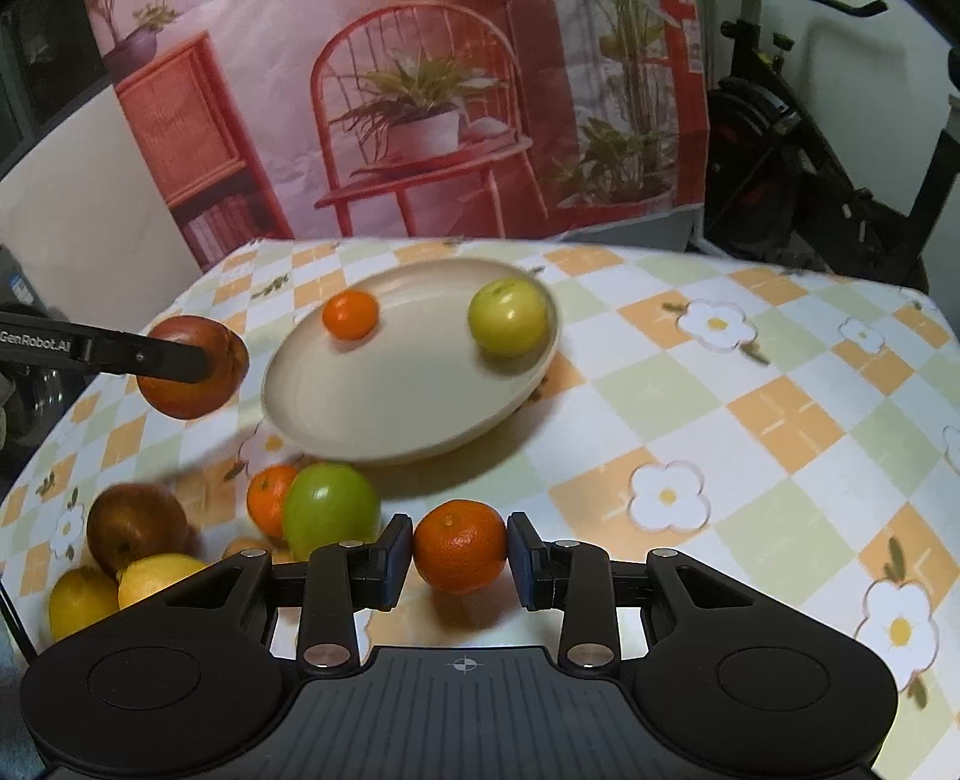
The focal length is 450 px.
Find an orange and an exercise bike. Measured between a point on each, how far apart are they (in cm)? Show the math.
Orange: pixel (461, 540), depth ≈ 13.5 cm
Exercise bike: pixel (778, 180), depth ≈ 77.7 cm
Gap across the image ≈ 100.9 cm
Depth gap = 77.7 − 13.5 = 64.2 cm
Distance = √(gap across the image² + depth gap²) = √(100.9² + 64.2²) = 119.6 cm
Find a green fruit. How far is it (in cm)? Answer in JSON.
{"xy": [331, 504], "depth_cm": 18.1}
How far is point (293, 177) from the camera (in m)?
0.726
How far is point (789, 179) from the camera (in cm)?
74.6
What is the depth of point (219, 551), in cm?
22.5
